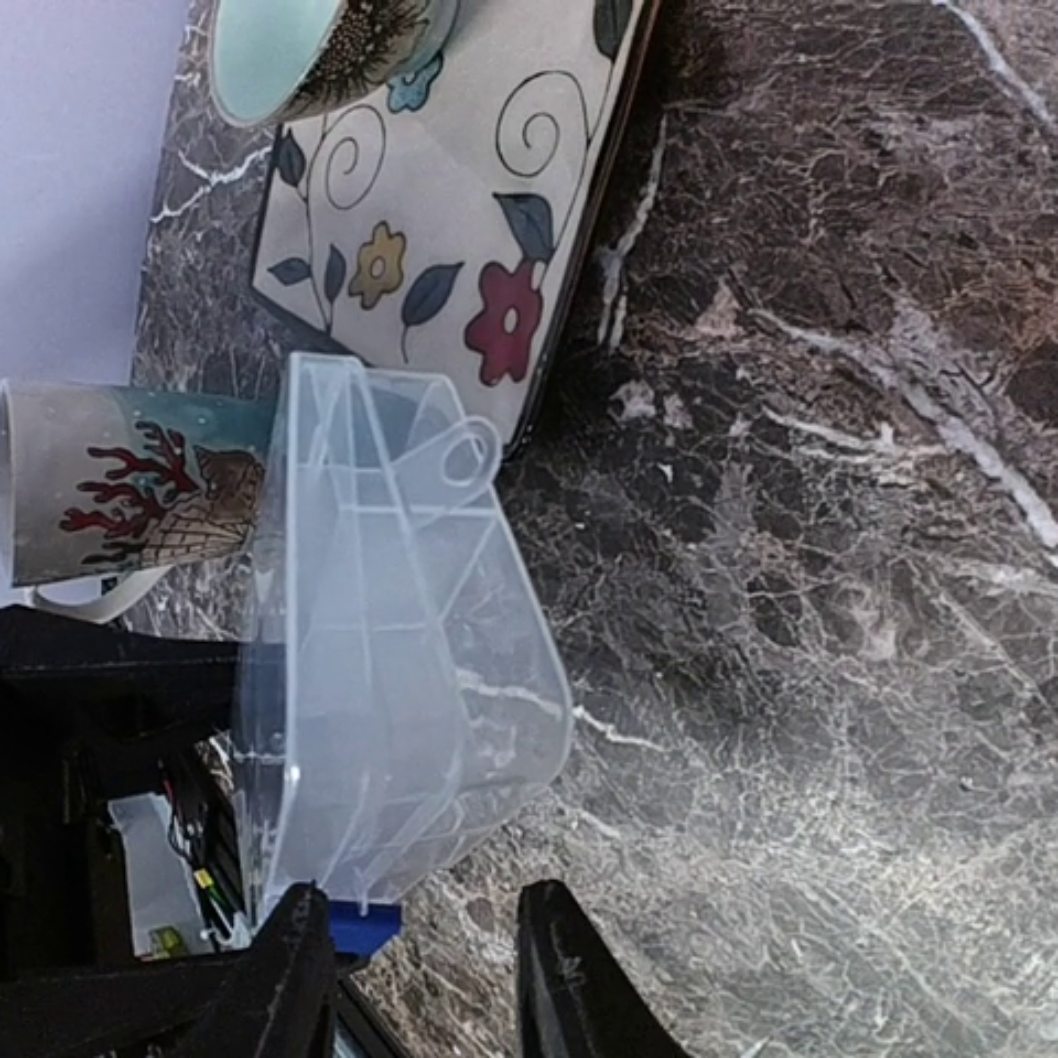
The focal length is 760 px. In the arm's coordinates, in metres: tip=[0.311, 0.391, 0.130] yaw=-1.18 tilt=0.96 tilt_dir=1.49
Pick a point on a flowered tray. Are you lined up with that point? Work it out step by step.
Flowered tray: at (430, 208)
Spot straight below the gripper: (806, 720)
Error right in the image ≈ -0.133 m
Error up in the image ≈ 0.157 m
Image right, in the arm's axes = (cos(yaw), sin(yaw)) = (cos(-1.18), sin(-1.18)) = (0.381, -0.925)
Image up, in the arm's axes = (-sin(yaw), cos(yaw)) = (0.925, 0.381)
Move = error right * image right + error up * image up = -0.133 * (0.381, -0.925) + 0.157 * (0.925, 0.381) = (0.095, 0.183) m
New position = tip + move = (0.311, 0.391) + (0.095, 0.183) = (0.406, 0.574) m
Length of the move = sqrt(0.095^2 + 0.183^2) = 0.206 m
Lined up (within 0.02 m)? 0.206 >= 0.02, so no
